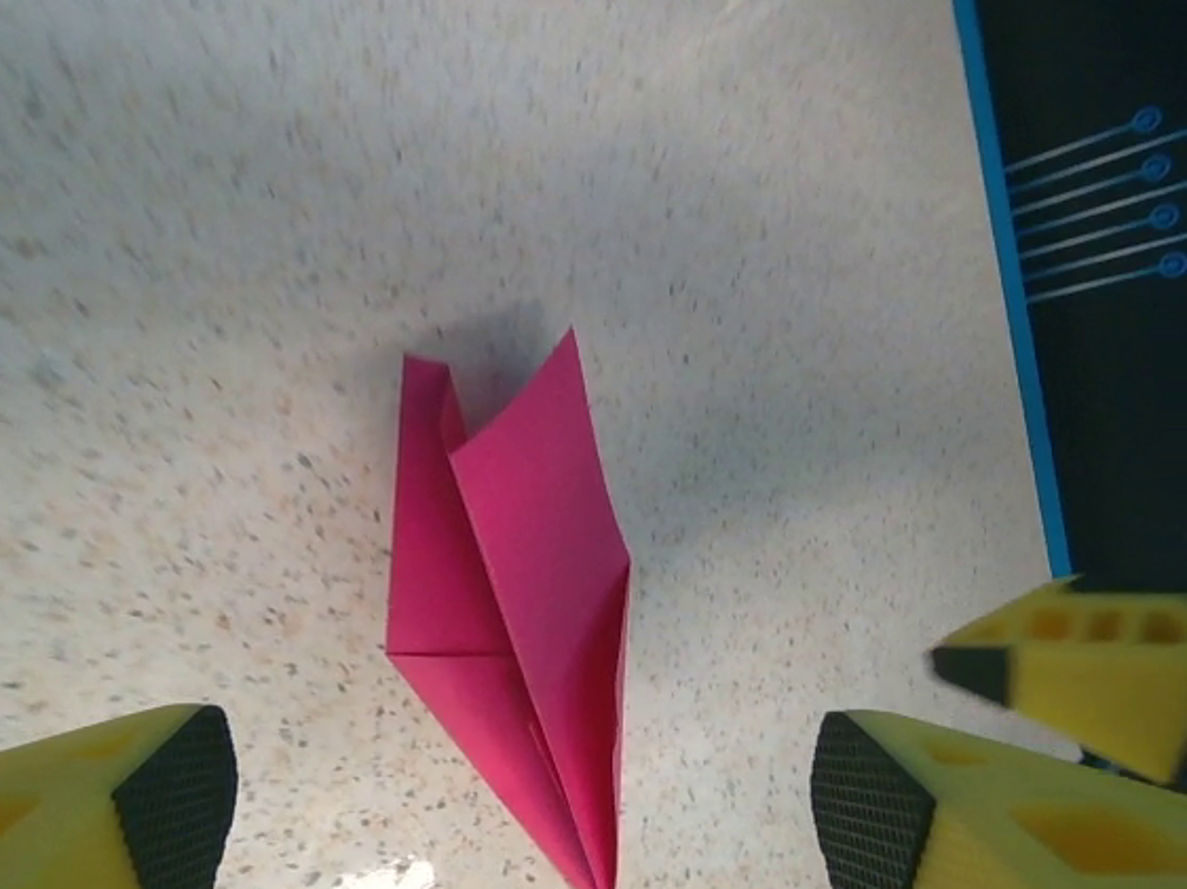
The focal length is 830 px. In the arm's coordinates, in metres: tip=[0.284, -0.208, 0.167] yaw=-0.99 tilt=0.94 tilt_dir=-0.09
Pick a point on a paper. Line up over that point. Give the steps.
Paper: pixel (507, 579)
Spot straight below the gripper: (133, 674)
Gap right in the image ≈ 0.100 m
Gap up in the image ≈ 0.028 m
Image right, in the arm's axes = (cos(yaw), sin(yaw)) = (cos(-0.99), sin(-0.99)) = (0.549, -0.836)
Image up, in the arm's axes = (-sin(yaw), cos(yaw)) = (0.836, 0.549)
Move = gap right · image right + gap up · image up = 0.100 · (0.549, -0.836) + 0.028 · (0.836, 0.549) = (0.078, -0.068) m
Target = tip + move = (0.284, -0.208) + (0.078, -0.068) = (0.362, -0.276) m
Distance to move = √(0.078² + (-0.068)²) = 0.103 m
Already lined up (within 0.02 m)? 0.103 ≥ 0.02, so no
